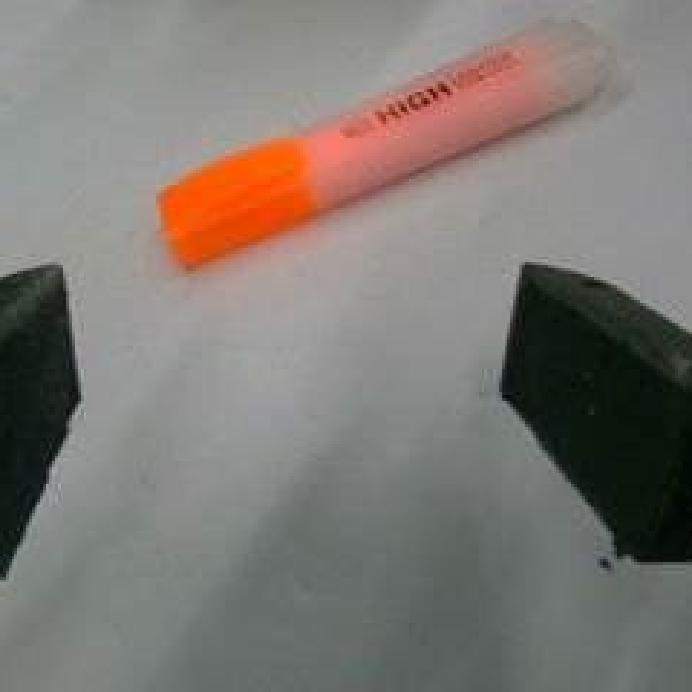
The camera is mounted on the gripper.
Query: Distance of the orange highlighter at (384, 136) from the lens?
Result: 0.159 m, roughly.
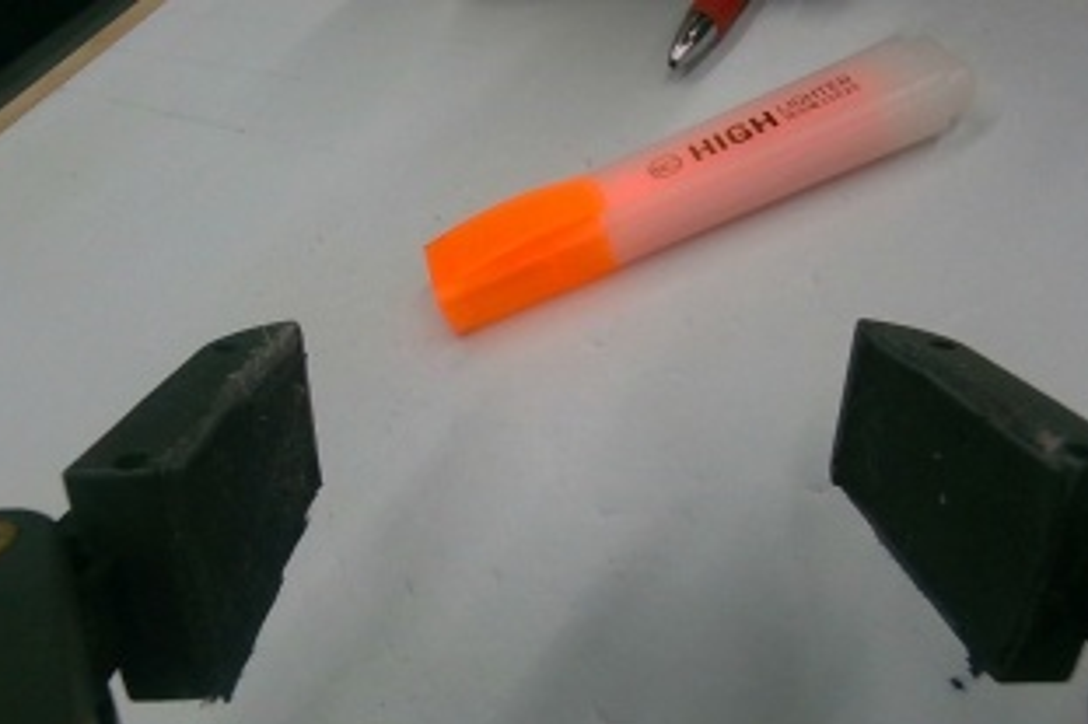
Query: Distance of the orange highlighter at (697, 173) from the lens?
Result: 0.161 m, roughly.
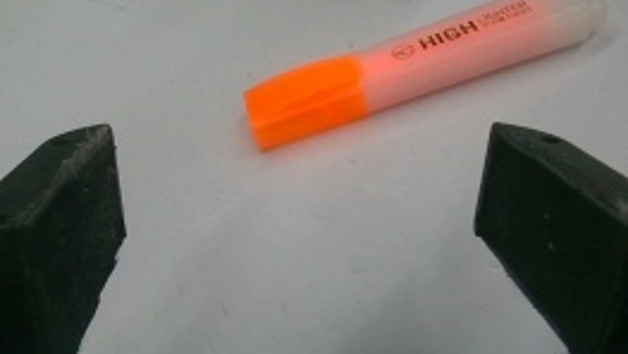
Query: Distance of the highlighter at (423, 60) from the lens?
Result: 0.170 m, roughly.
